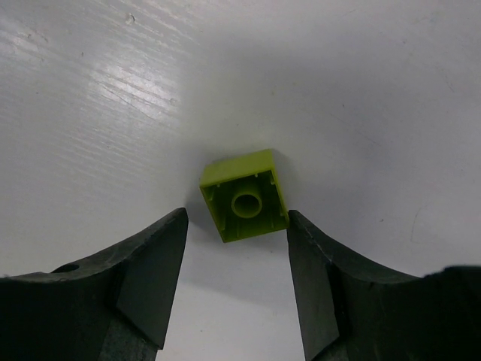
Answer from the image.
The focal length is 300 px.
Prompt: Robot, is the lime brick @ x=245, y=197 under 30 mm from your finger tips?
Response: yes

